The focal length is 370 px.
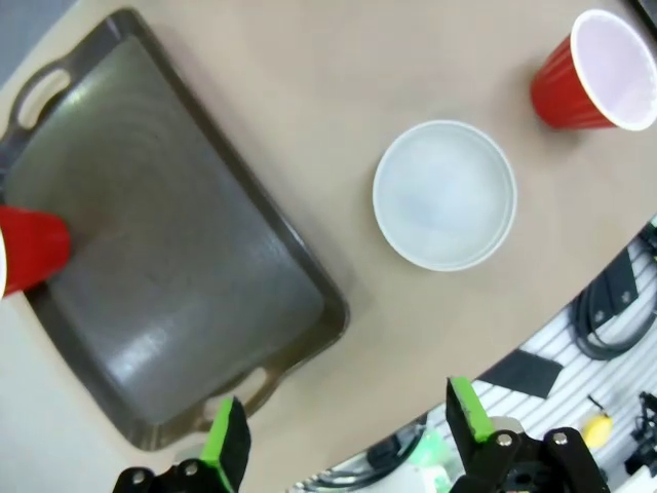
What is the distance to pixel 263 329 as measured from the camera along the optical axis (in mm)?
310

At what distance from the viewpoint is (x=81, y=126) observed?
0.28 m

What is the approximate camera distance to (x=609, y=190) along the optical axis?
0.927ft

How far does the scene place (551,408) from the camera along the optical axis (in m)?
0.49

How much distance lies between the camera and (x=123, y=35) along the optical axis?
10.49 inches

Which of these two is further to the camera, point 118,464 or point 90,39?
point 118,464

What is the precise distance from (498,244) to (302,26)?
0.25 meters

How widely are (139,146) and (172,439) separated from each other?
270 millimetres

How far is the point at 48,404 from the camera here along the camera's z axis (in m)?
0.33

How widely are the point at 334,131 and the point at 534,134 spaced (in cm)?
18.3

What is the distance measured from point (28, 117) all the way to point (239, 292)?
28.7 centimetres

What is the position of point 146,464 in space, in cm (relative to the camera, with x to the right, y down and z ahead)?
(-19.7, 23.7, 34.1)

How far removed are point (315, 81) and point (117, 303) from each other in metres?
0.27

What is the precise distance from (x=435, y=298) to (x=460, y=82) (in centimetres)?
19.0

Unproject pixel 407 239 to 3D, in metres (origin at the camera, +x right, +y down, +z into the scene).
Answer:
(0.068, -0.012, 0.291)

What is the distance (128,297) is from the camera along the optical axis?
0.31 meters

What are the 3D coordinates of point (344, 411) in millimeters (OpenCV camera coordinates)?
(22, 149, 332)

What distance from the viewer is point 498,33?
0.28 metres

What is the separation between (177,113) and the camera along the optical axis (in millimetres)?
277
